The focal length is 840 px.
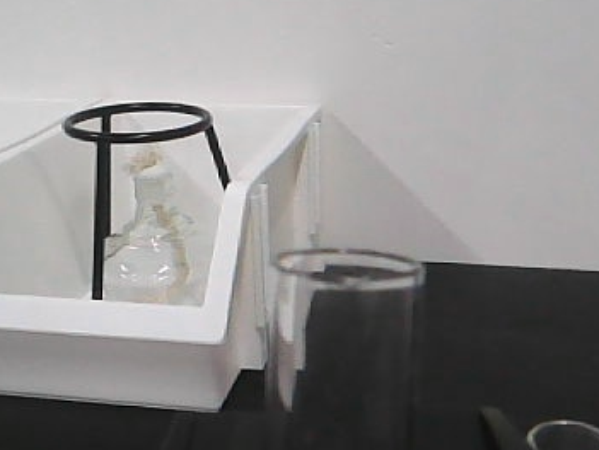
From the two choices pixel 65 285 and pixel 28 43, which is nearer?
pixel 65 285

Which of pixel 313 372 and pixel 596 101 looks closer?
pixel 313 372

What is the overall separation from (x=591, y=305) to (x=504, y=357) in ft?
0.301

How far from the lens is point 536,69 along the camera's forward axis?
0.545m

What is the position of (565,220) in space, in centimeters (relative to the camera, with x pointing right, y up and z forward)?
(18.2, 0.3, 57.4)

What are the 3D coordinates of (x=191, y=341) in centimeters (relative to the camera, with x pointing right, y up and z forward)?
(-4.9, -5.3, 38.7)

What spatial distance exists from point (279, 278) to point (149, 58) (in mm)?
511

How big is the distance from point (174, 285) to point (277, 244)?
0.210 ft

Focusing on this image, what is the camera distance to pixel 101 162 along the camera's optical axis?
468mm

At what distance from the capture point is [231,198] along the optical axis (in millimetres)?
409

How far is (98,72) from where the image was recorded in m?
0.609

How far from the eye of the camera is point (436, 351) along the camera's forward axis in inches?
18.81

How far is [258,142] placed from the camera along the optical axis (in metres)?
0.577

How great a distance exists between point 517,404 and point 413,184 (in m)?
0.205

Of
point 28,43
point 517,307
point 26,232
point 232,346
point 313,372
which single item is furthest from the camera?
point 28,43

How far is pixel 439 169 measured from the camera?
22.87 inches

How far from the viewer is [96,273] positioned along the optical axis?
458 mm

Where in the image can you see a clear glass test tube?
(343, 430)

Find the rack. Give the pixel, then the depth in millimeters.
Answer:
[103,207], 460 millimeters
